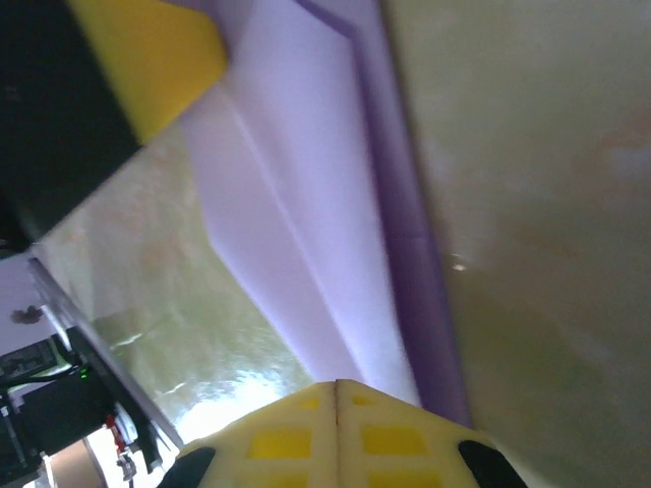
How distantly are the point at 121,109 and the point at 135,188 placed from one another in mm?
119

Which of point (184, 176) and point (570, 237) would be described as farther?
point (184, 176)

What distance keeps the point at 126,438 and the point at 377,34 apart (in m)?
0.419

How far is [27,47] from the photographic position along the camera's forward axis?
79 mm

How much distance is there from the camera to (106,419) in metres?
0.381

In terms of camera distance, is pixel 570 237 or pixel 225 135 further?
pixel 225 135

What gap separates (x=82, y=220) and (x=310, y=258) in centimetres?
25.2

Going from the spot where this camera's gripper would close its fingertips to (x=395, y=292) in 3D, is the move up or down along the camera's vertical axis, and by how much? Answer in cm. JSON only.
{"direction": "up", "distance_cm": 2.5}

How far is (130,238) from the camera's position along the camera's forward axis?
224mm

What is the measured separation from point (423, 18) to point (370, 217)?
0.042 m

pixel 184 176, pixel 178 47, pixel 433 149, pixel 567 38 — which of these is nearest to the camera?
pixel 567 38

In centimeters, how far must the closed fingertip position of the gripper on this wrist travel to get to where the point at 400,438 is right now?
2.5

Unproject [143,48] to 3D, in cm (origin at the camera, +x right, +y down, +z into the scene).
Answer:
(-4.3, -4.5, 9.0)

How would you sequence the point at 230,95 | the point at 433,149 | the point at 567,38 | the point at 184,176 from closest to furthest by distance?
1. the point at 567,38
2. the point at 433,149
3. the point at 230,95
4. the point at 184,176

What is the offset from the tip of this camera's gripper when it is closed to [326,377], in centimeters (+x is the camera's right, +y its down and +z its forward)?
(-0.2, 0.6, 3.4)

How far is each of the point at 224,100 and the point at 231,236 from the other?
4.7cm

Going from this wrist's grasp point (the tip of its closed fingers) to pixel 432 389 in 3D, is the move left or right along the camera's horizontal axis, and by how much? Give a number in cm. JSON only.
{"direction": "right", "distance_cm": 2.4}

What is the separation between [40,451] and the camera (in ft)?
1.126

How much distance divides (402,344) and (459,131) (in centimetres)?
5.3

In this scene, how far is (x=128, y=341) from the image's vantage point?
11.70 inches

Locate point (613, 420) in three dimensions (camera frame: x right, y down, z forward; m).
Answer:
(0.050, 0.031, 0.069)

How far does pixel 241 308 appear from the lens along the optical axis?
15.5 centimetres

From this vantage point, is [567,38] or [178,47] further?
[178,47]

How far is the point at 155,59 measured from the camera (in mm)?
93

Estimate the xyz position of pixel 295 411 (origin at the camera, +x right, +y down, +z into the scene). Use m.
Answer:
(-0.006, 0.032, 0.076)

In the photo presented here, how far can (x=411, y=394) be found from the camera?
10.3cm

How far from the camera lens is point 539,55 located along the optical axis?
0.061m
